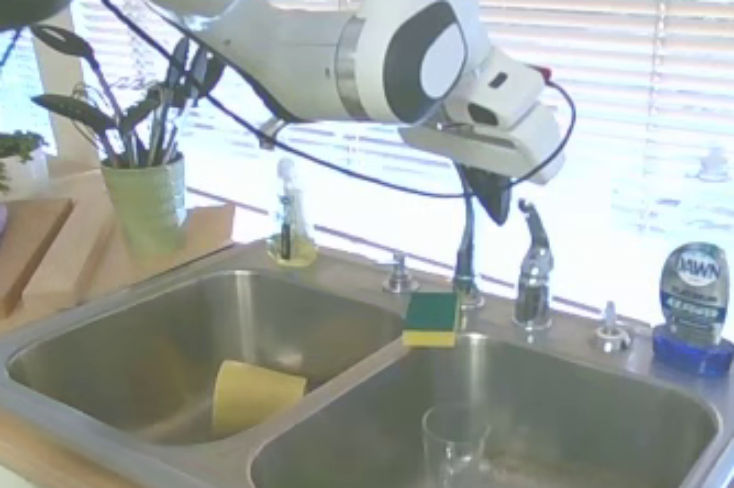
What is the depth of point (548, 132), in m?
0.797
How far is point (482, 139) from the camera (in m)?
0.836
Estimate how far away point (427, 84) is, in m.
0.690
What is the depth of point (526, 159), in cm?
79.8
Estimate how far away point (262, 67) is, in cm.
71.1
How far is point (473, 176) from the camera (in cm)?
90.7
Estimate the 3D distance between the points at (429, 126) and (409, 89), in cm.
20.3
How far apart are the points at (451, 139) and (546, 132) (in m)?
0.113
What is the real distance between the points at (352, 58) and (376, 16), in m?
0.038
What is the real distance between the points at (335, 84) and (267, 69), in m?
0.064
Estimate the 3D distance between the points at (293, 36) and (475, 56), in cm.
16.4
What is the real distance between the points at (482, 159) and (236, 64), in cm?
26.7
